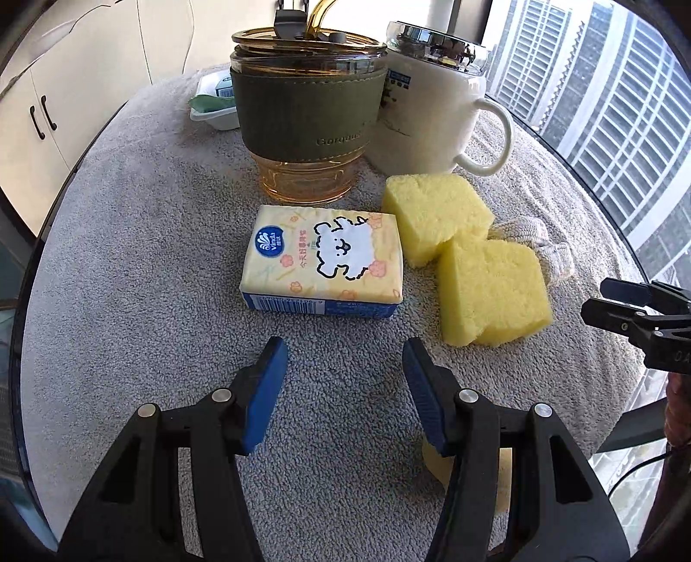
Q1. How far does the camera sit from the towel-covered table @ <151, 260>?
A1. roughly 14.2cm

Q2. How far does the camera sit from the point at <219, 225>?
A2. roughly 15.9cm

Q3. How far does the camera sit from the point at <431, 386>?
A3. roughly 8.0cm

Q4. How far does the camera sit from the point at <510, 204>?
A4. roughly 19.7cm

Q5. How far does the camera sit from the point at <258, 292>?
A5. roughly 11.3cm

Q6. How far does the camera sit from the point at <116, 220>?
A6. roughly 15.8cm

